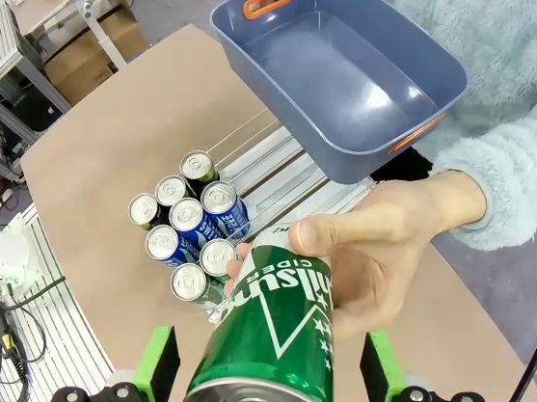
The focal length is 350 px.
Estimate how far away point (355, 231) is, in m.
0.182
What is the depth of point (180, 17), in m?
1.980
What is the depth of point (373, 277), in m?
0.222
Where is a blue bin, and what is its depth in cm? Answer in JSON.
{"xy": [358, 82], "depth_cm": 41.6}
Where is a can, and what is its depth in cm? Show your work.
Position in the image: (221, 201)
Edges: (215, 219), (240, 199)
Size in the image = √((240 − 215)² + (219 − 199)²) = 32 px
Real size ≈ 4.6 cm
Depth = focal length × real size ÷ size in the image = 350 × 4.6 ÷ 32 = 50.3 cm
